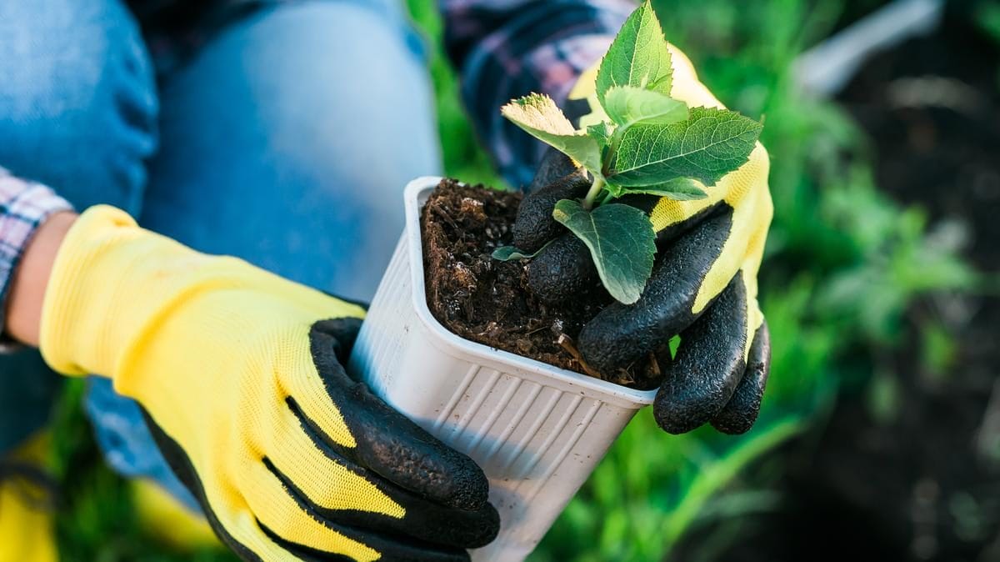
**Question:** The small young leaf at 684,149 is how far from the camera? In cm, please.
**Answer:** About 49.4 cm from the camera.

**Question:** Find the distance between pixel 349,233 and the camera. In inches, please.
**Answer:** It's about 29.2 in away.

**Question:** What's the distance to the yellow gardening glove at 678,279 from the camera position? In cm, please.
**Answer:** Approximately 51.4 cm.

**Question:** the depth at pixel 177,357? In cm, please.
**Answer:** Its depth is about 56.6 cm.

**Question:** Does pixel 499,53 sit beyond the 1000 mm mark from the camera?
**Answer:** nope

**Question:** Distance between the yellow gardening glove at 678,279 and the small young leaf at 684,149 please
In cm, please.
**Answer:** Roughly 5.3 cm in a straight line.

